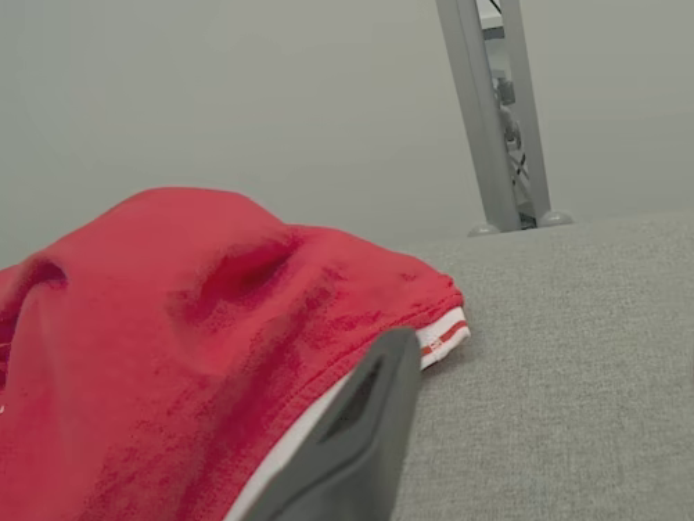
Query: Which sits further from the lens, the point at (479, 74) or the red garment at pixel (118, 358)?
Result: point at (479, 74)
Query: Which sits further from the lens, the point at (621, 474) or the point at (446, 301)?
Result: point at (446, 301)
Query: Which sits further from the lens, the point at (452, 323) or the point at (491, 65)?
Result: point at (491, 65)
